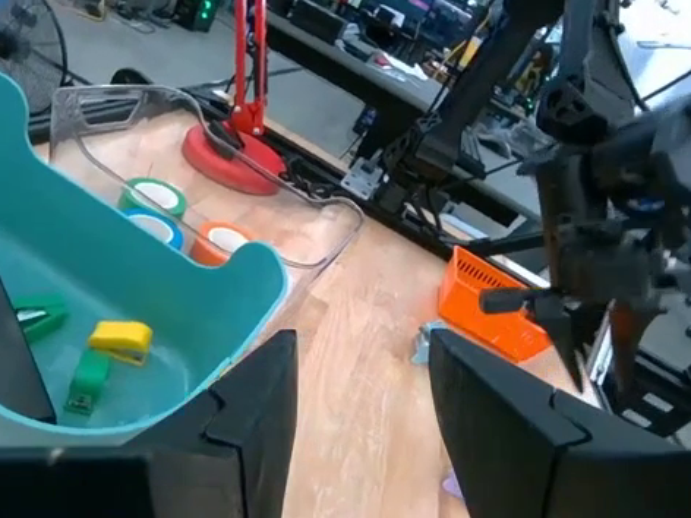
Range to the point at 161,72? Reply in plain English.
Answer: The distance between the lens and the point at 161,72 is 333.8cm.
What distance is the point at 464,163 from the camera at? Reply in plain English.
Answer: In camera coordinates, the point at 464,163 has a depth of 102.5cm.
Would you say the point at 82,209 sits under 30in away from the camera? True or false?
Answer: True.
